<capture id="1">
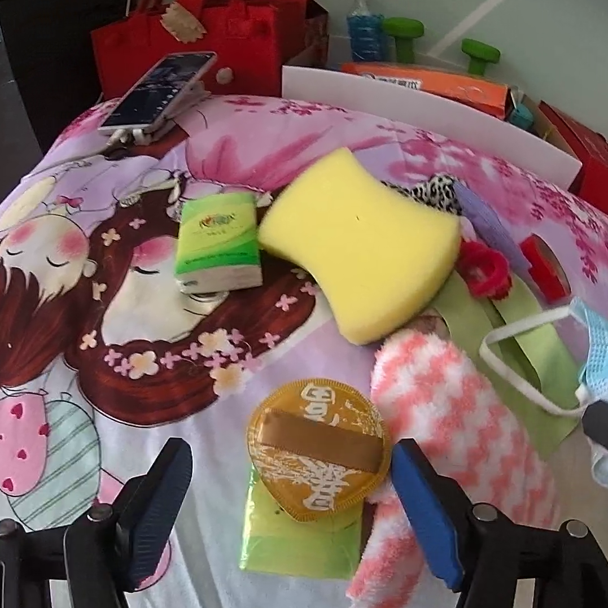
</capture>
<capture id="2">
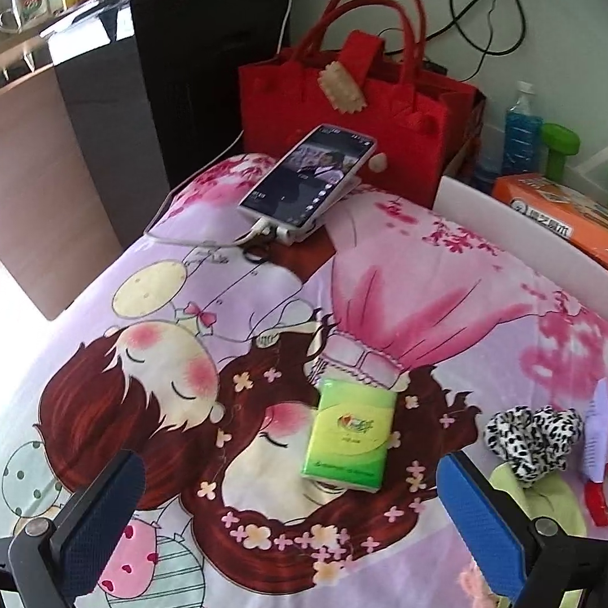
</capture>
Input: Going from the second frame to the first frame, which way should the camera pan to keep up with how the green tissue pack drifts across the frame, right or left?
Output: left
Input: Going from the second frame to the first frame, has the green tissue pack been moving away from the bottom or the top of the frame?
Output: the bottom
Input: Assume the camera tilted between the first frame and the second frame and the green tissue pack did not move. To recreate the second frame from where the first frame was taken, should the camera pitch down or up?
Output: up
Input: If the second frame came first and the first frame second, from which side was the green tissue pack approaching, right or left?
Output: right
